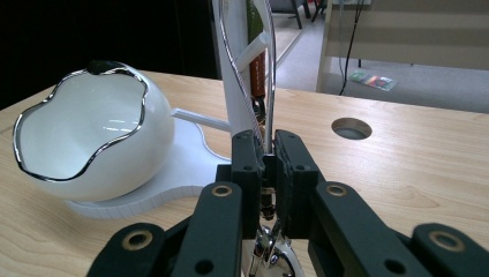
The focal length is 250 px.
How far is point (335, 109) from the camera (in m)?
0.37
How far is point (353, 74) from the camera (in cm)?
193.9
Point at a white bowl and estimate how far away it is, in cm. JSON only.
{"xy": [93, 135], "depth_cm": 27.2}
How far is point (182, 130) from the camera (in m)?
0.32
